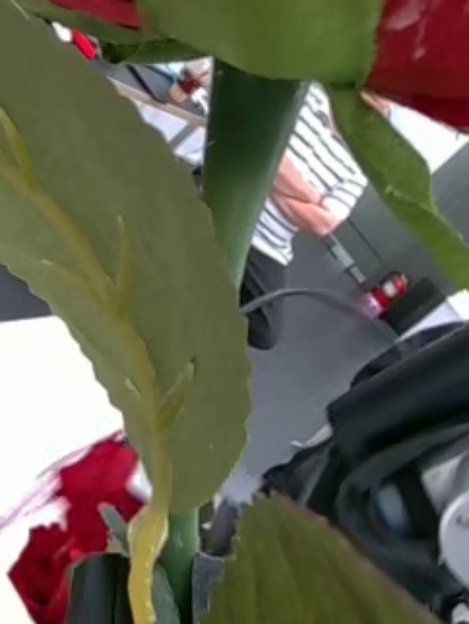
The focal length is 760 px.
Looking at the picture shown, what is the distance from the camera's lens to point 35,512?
66.9 centimetres

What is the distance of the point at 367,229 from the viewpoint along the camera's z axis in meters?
5.630

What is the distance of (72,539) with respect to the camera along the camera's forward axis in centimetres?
62.1

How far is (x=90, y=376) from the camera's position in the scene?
94.4cm

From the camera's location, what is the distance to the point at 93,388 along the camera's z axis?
3.058 ft

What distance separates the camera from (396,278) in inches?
219.88

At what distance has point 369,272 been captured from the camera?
18.449 feet
